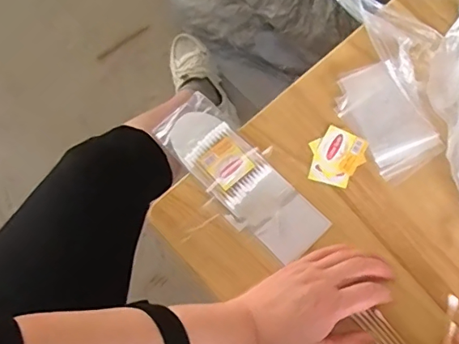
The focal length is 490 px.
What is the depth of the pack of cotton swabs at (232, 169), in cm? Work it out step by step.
Edges: (173, 112), (308, 250)
Physical size ~ 19.3 cm
Size in pixels = sqrt((308 - 173)**2 + (250 - 112)**2) = 193 px
Depth = focal length * physical size / size in pixels = 490 * 19.3 / 193 = 49.0 cm
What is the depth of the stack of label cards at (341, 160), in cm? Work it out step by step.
Edges: (337, 127), (337, 187)
Physical size ~ 6.1 cm
Size in pixels = 187 - 127 = 60 px
Depth = focal length * physical size / size in pixels = 490 * 6.1 / 60 = 49.8 cm
